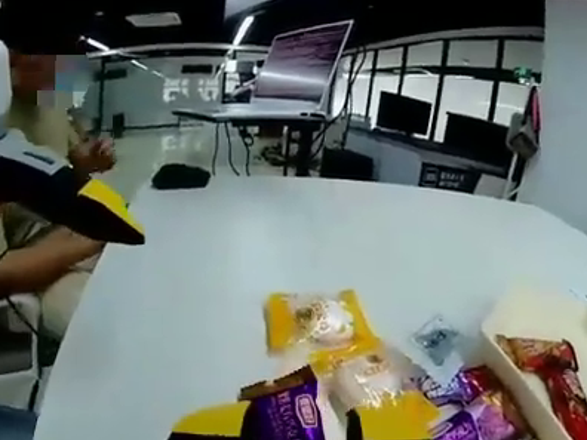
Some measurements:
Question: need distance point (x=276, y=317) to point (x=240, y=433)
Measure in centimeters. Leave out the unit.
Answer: 13.2

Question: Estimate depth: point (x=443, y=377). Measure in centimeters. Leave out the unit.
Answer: 15.5

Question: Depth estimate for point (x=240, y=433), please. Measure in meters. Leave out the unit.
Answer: 0.072

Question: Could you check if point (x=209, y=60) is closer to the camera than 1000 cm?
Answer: Yep.

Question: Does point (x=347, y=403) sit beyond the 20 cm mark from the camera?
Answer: Nope.

